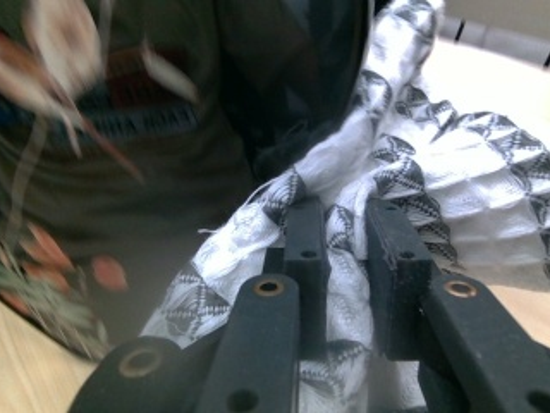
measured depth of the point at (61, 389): 21 centimetres
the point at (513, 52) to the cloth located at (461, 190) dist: 209 centimetres
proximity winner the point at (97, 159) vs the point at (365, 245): The point at (365, 245)
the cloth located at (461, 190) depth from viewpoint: 10 centimetres
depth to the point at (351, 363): 8 centimetres
